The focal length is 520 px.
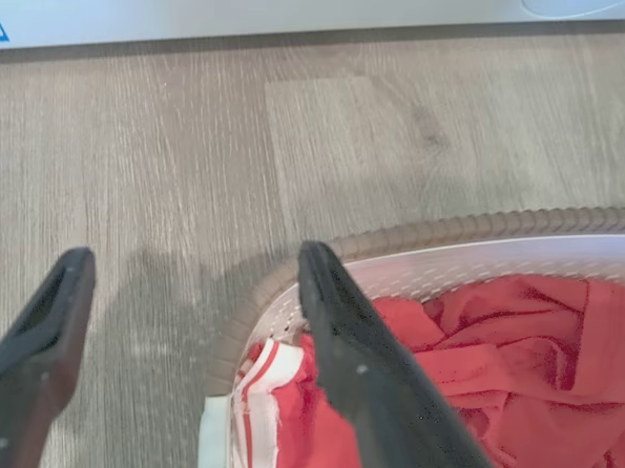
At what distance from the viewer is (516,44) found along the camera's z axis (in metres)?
0.452

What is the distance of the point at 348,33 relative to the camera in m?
0.417

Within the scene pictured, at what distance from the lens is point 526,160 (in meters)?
0.429

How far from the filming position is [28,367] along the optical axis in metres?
0.072

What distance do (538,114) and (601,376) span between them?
0.222 m

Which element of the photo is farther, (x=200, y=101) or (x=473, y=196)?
(x=473, y=196)

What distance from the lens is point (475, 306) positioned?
311mm

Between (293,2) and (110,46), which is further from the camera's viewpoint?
(110,46)

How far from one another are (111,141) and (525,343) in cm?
29.0

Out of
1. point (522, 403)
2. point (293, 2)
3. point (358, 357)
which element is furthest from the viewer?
point (293, 2)

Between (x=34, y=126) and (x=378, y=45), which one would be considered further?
(x=378, y=45)

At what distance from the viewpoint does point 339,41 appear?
41.5 centimetres

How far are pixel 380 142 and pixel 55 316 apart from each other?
13.66 inches

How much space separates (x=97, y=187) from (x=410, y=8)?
0.254 m

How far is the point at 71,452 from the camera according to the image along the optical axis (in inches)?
12.10

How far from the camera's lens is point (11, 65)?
35.0cm

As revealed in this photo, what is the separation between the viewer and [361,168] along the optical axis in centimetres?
39.6

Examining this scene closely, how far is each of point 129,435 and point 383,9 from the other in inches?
13.06

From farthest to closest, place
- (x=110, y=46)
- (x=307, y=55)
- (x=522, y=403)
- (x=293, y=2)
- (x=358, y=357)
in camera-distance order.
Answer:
(x=307, y=55), (x=110, y=46), (x=293, y=2), (x=522, y=403), (x=358, y=357)

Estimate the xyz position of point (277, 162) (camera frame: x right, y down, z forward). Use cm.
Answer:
(-2.6, -5.3, 38.0)

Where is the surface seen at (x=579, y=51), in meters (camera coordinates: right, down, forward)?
(0.221, -0.154, 0.465)

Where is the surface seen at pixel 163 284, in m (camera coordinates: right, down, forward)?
(-0.101, 0.035, 0.342)

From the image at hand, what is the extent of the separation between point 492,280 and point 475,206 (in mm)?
115
